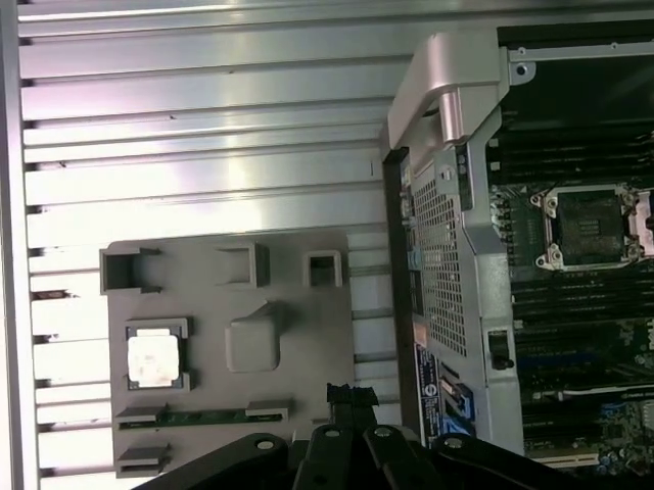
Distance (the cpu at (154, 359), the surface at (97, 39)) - 302 mm.
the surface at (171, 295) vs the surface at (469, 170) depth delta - 139 mm.
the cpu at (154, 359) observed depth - 345 mm.
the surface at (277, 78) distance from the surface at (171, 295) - 224 mm.
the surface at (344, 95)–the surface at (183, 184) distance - 172 mm.
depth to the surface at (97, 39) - 376 mm.
